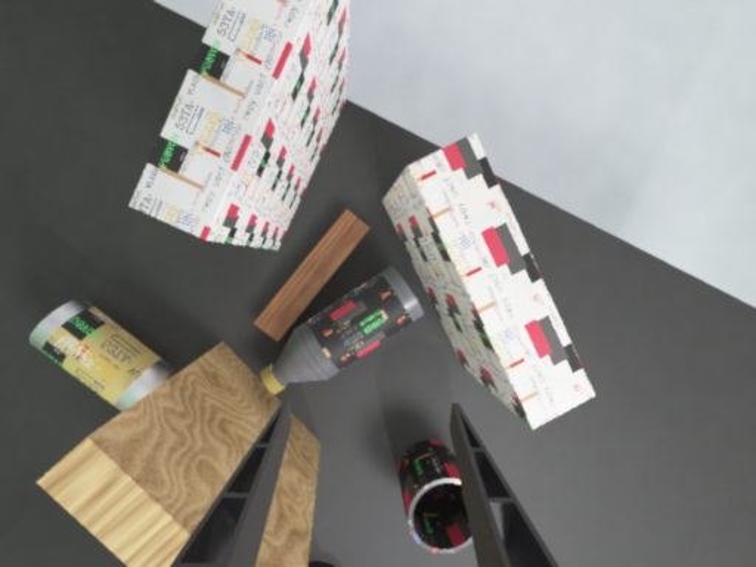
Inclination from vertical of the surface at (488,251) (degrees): 90
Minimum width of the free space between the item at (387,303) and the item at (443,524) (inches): 5.3
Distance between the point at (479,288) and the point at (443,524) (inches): 11.7
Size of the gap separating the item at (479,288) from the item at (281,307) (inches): 1.1
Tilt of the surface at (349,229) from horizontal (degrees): 0
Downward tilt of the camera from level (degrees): 84
